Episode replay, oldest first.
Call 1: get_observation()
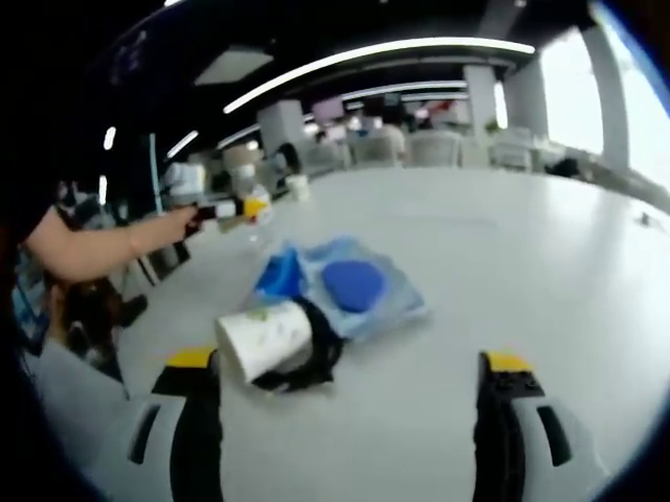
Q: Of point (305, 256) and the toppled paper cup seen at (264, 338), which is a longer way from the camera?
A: point (305, 256)
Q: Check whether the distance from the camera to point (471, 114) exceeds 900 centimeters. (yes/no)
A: no
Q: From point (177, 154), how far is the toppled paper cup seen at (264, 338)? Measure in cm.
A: 657.3
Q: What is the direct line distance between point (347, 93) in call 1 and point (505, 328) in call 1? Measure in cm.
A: 600.8
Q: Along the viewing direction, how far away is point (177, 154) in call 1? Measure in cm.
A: 422.1
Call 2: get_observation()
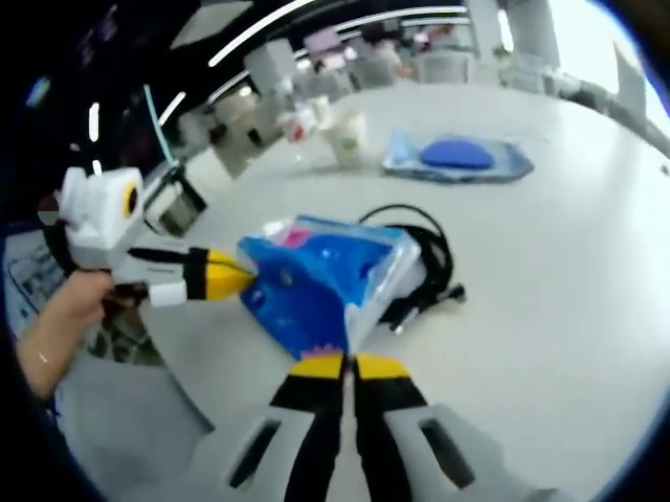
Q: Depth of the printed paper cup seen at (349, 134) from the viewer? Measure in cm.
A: 29.3
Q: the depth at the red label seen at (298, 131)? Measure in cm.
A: 32.0
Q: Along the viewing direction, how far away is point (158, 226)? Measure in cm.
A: 117.2
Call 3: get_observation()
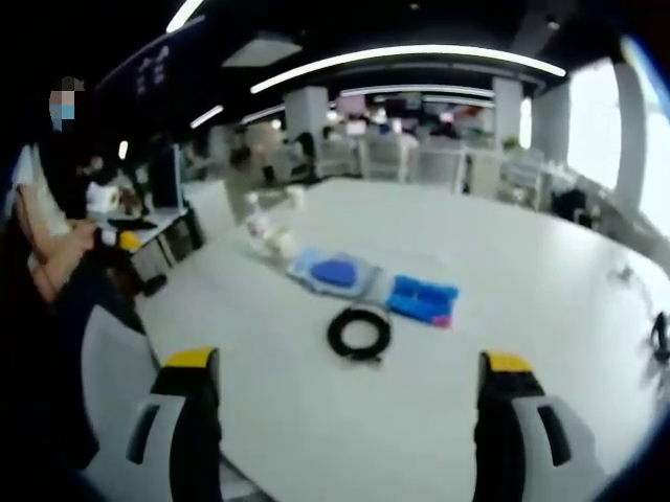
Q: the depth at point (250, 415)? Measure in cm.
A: 24.1
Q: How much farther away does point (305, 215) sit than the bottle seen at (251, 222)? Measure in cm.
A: 27.8
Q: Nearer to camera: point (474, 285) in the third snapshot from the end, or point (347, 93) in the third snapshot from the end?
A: point (474, 285) in the third snapshot from the end
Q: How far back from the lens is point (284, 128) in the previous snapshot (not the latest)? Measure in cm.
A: 32.3
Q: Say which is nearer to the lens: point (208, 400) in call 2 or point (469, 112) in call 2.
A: point (208, 400) in call 2
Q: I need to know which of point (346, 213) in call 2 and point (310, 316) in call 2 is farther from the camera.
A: point (346, 213) in call 2
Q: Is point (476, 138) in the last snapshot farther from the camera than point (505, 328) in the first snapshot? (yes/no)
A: yes
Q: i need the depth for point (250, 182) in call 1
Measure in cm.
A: 37.6
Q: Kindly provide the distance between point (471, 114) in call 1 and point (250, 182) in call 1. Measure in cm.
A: 562.5
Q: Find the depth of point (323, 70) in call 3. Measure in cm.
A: 400.6
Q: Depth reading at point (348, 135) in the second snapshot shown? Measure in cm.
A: 29.3
